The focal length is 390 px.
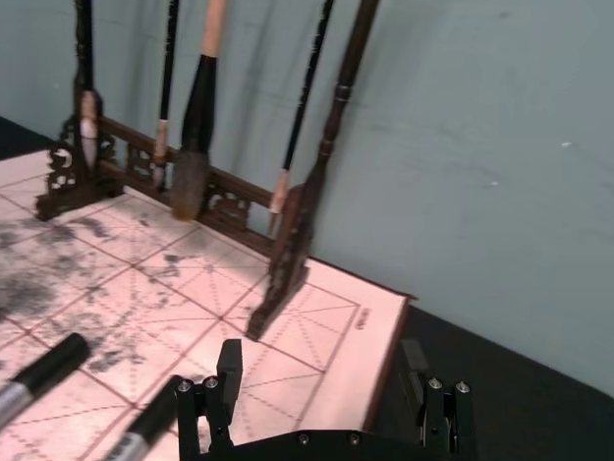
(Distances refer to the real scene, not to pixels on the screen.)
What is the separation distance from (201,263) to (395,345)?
8.01 inches

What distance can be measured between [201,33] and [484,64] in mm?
287

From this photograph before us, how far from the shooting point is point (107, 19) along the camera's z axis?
1.466ft

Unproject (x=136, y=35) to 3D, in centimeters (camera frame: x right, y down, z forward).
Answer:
(-19.8, -22.6, 44.1)

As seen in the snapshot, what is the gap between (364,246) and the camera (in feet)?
1.424

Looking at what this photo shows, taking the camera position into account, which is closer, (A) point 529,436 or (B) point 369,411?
(B) point 369,411

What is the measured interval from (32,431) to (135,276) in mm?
147

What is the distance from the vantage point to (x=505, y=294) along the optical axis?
0.396m

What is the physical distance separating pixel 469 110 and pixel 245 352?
0.938 feet

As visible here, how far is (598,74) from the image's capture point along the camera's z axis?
304 mm

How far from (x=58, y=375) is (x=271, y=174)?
281 mm

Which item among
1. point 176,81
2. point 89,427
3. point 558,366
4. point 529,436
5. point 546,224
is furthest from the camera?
point 176,81

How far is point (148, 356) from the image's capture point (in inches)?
11.21

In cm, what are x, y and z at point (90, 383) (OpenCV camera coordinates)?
(-14.5, 10.3, 25.6)

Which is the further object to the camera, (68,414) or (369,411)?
(369,411)

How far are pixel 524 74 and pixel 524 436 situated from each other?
295 mm

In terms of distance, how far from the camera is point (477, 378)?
0.347 meters

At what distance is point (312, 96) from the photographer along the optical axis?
1.292 feet

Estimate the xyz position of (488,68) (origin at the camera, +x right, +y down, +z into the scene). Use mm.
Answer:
(155, -138, 329)

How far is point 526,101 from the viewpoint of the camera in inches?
12.91

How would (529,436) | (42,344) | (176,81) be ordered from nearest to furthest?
1. (42,344)
2. (529,436)
3. (176,81)

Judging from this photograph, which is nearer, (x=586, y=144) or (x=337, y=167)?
(x=586, y=144)

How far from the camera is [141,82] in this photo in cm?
46.2
